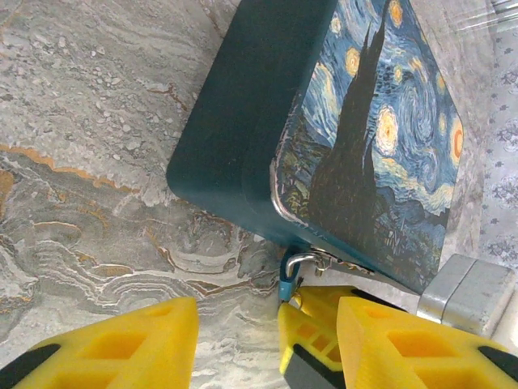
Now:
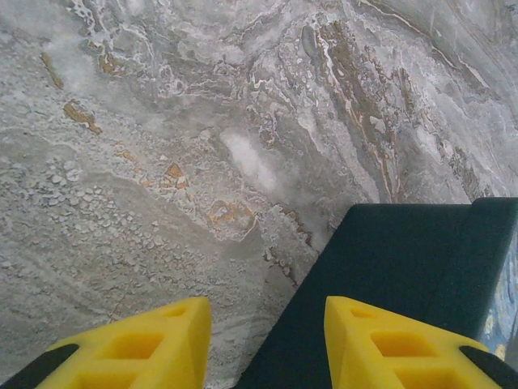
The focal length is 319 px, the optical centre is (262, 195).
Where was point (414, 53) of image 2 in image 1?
out of view
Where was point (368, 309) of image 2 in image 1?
on the gripper
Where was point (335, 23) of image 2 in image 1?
out of view
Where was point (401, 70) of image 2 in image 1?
out of view
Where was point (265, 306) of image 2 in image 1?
[188, 33]
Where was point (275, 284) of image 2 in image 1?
[197, 18]
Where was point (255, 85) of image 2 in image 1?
out of view
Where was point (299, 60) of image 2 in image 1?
out of view
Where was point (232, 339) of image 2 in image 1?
[158, 48]
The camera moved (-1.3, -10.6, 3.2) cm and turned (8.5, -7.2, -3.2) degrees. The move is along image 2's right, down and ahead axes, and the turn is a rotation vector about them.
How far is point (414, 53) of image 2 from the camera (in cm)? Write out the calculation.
In image 1: out of view, so can't triangulate
Depth ≈ 21.8 cm
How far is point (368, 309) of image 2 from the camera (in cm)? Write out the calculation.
In image 1: it moves with the camera, so can't triangulate
Depth ≈ 8.0 cm
